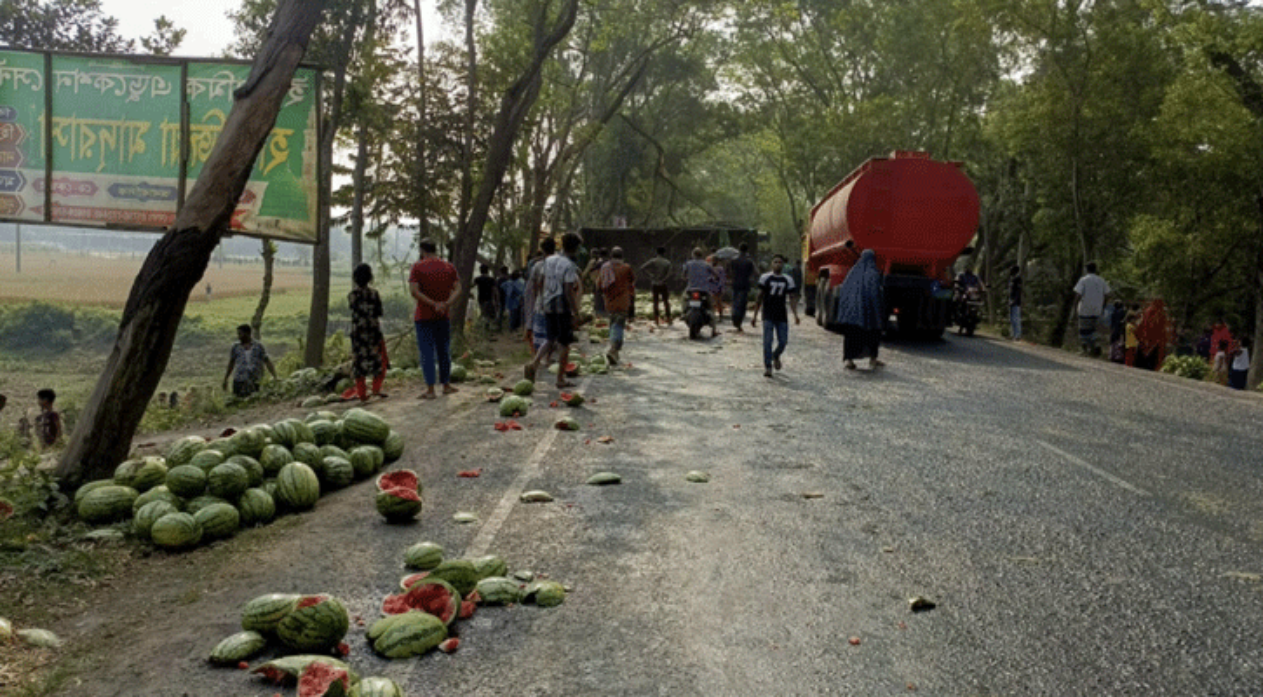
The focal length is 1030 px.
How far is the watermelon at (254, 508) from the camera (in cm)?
714.1
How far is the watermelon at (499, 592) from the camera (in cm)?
529.3
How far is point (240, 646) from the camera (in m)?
4.586
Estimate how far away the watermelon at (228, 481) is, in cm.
714.1
